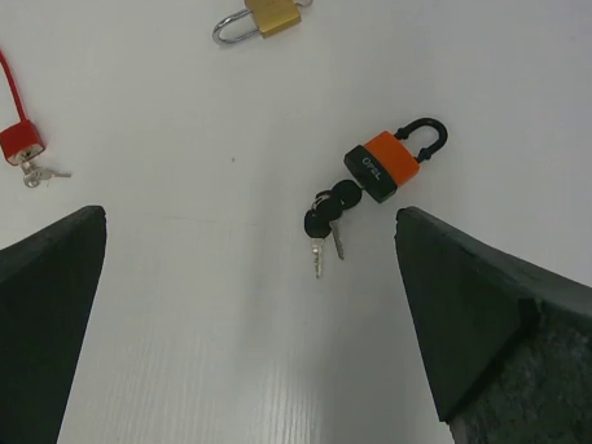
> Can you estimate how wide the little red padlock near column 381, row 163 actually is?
Roughly 4.0 centimeters.
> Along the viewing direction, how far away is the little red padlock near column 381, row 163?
Roughly 39.2 centimeters.
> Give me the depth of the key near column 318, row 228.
Roughly 40.0 centimeters.
